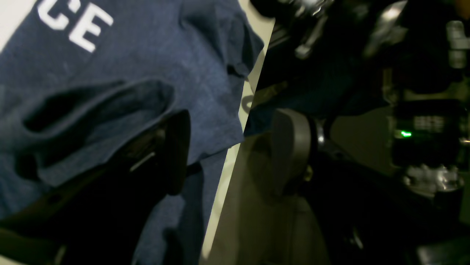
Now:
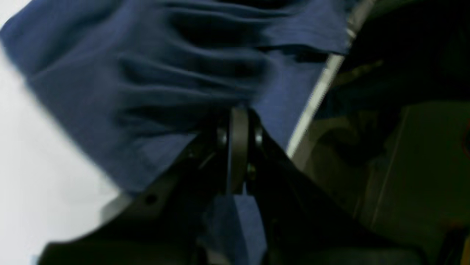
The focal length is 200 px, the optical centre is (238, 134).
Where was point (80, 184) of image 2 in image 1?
out of view
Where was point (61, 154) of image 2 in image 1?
out of view
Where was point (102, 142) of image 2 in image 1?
out of view
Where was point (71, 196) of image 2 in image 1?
out of view
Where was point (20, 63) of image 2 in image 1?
out of view
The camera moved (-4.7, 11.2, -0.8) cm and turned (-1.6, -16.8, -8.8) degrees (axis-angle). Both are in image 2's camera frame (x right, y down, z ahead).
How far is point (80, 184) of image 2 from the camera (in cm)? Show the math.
In image 1: out of view, so can't triangulate
Estimated depth ≈ 12.6 cm
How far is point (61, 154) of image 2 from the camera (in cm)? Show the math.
In image 1: out of view, so can't triangulate
Estimated depth ≈ 12.1 cm
